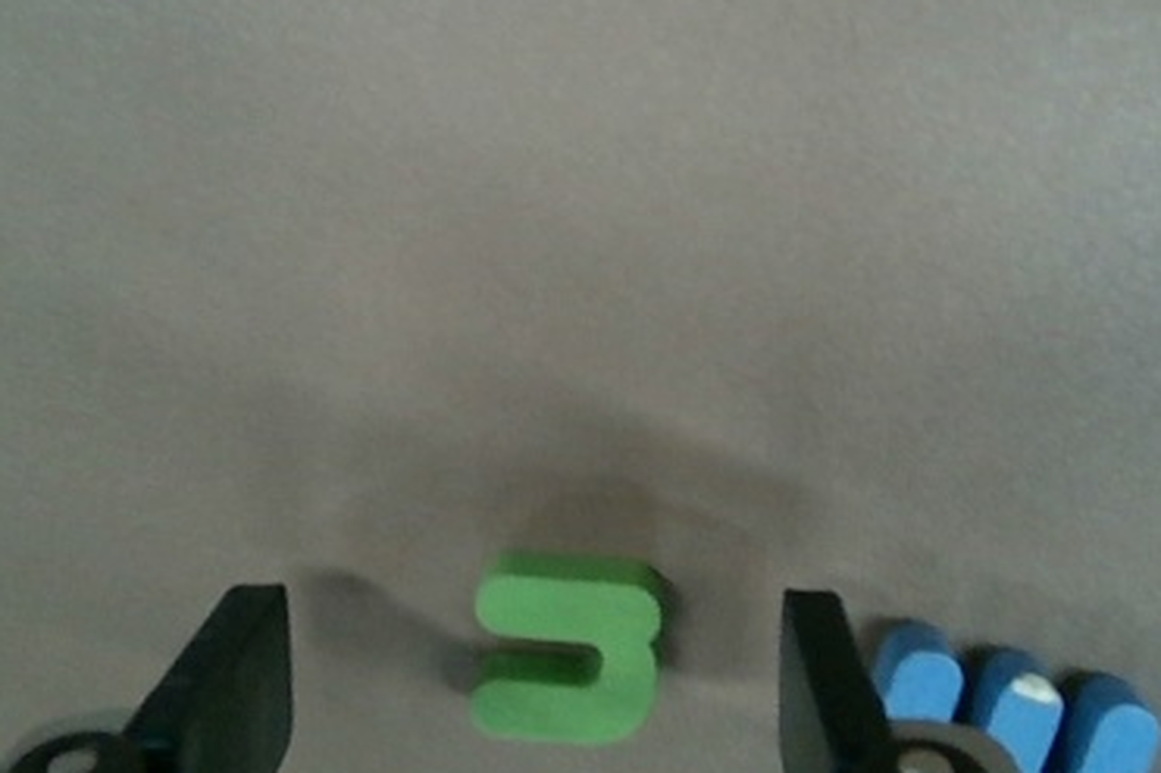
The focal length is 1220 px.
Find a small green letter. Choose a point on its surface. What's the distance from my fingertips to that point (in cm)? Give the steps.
Where the fingertips would meet: pixel (531, 688), depth ~ 16.4 cm
Small green letter: pixel (586, 693), depth ~ 15.8 cm
Ahead = object depth - fingertip depth = 15.8 - 16.4 = -0.6 cm
Right of the fingertips ~ 0.8 cm
Down from the fingertips ~ -0.2 cm
Total distance = sqrt(ahead**2 + right**2 + down**2) = sqrt((-0.6)**2 + 0.8**2 + (-0.2)**2) = 1.0 cm
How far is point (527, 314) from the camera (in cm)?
15.6
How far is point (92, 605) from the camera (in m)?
0.164
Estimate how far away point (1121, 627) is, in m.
0.162
